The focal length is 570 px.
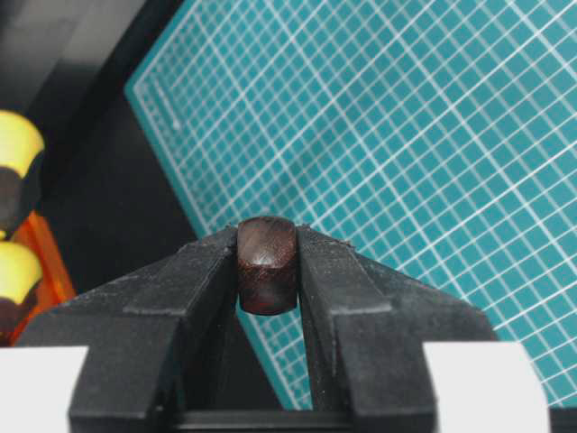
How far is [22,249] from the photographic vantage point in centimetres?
20.5

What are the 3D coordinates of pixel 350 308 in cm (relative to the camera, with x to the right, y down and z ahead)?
(1.0, 1.3, 8.0)

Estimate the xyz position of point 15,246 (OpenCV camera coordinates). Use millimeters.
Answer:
(-94, 12, 204)

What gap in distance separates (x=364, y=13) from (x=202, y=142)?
13.6cm

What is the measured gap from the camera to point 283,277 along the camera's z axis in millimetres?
137

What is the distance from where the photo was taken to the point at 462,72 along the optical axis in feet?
0.884

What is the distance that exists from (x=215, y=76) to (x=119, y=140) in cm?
10.7

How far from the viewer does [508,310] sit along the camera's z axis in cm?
25.8

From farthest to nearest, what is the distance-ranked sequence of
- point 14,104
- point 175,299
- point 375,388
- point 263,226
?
point 14,104
point 263,226
point 175,299
point 375,388

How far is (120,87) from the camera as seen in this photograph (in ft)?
1.417

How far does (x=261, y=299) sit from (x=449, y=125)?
0.562 feet

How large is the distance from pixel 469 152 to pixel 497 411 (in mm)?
221

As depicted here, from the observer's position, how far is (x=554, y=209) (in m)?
0.245

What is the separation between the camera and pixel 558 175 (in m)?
0.244

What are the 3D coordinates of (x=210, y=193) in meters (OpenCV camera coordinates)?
(-0.044, -0.013, 0.375)

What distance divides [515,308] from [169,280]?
0.664 feet

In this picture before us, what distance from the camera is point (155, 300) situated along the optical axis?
0.289 feet

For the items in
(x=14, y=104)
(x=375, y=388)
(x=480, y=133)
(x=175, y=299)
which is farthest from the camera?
(x=14, y=104)

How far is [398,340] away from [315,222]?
250mm

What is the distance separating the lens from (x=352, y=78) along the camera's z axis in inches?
12.08

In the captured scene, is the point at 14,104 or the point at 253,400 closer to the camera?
the point at 253,400

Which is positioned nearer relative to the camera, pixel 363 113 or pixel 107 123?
pixel 363 113
